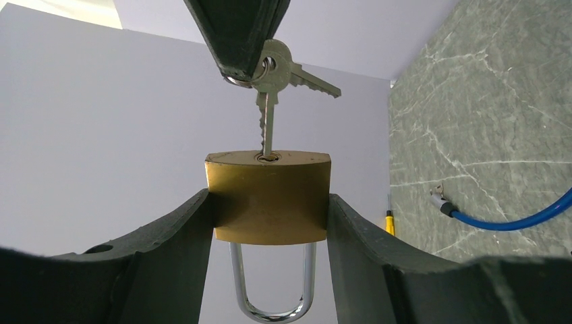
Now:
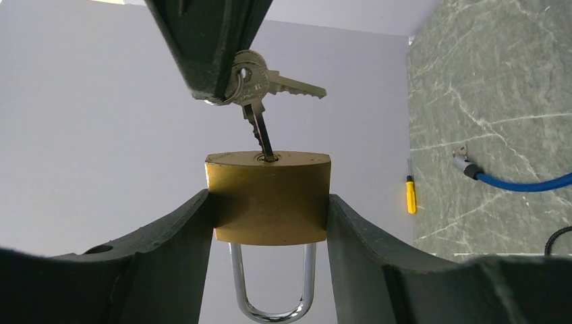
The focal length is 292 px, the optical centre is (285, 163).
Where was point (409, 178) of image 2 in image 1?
[388, 213]
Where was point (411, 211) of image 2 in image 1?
hidden
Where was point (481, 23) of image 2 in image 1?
[455, 75]
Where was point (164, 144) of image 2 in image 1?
[150, 167]
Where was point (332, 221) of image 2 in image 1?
on the gripper
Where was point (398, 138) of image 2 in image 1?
[379, 173]
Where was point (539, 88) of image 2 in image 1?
[505, 136]
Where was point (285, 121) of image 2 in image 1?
hidden
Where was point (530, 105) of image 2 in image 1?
[498, 151]
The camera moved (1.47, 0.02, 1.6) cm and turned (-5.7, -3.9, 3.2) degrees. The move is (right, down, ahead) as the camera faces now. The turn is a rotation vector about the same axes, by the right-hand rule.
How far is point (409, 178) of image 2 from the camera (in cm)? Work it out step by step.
In image 1: (388, 213)
Lens distortion: small
Without the rotation = (388, 213) rotated by (5.7, 3.9, -3.2) degrees = (412, 178)
Parallax in x = 412 - 409 = 3 px, too small to triangulate
Estimated depth ≈ 76.8 cm
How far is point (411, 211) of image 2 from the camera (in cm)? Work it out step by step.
In image 1: hidden, so can't triangulate
Estimated depth ≈ 73.8 cm
